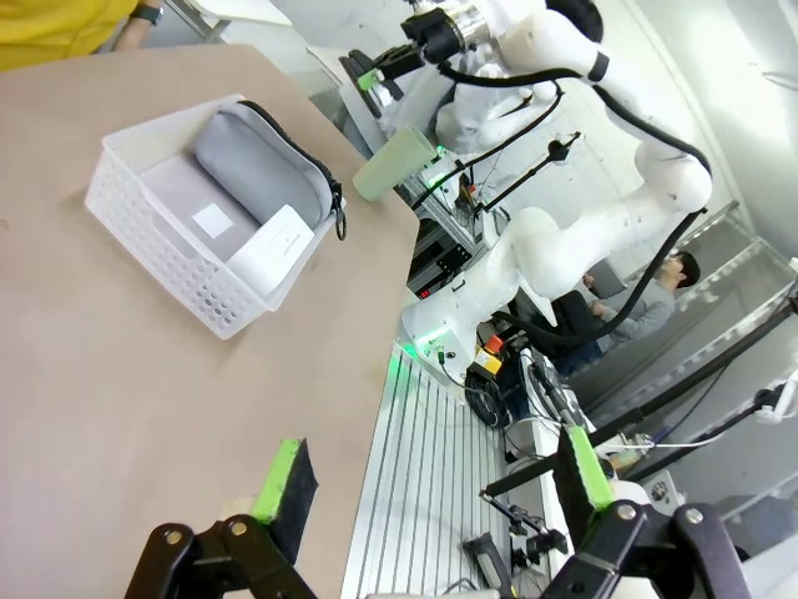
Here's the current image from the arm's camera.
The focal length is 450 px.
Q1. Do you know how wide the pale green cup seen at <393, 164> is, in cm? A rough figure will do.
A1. 8 cm

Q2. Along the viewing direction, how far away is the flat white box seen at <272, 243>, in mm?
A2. 401 mm

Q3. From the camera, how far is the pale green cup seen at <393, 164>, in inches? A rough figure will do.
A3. 34 in

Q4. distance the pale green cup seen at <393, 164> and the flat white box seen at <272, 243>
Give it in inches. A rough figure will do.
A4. 21 in

